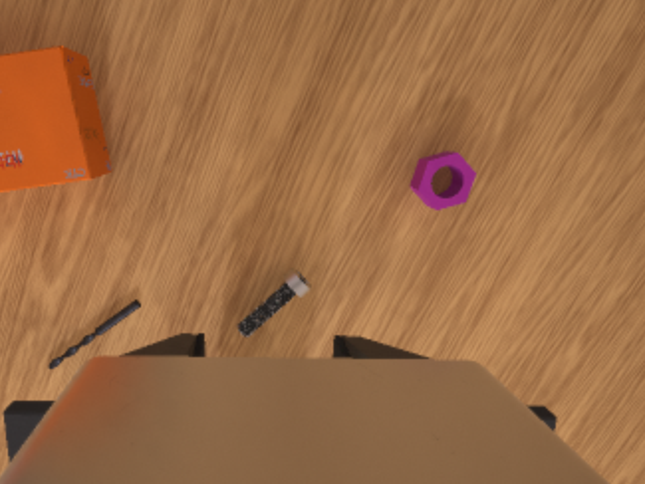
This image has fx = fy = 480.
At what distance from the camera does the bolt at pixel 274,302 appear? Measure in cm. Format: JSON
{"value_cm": 25.4}
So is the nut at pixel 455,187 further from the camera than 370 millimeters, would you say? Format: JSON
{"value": false}
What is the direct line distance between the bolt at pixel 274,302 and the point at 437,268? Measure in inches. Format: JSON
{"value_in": 3.7}
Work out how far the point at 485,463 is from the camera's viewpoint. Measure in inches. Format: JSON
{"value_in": 2.9}
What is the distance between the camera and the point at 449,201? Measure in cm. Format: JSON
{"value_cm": 25.6}
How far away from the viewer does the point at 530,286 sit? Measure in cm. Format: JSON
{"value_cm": 29.1}
